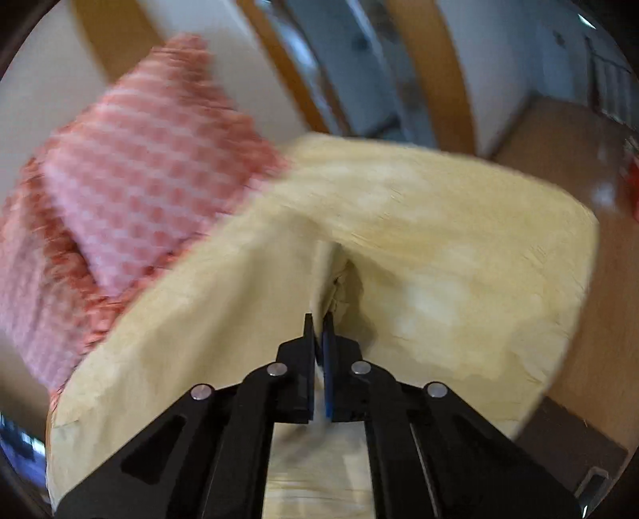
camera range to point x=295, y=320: 0.166 m
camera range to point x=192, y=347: 0.188 m
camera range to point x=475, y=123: 1.050 m
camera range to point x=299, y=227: 0.241 m
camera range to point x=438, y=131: 1.178 m
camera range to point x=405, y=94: 1.053 m
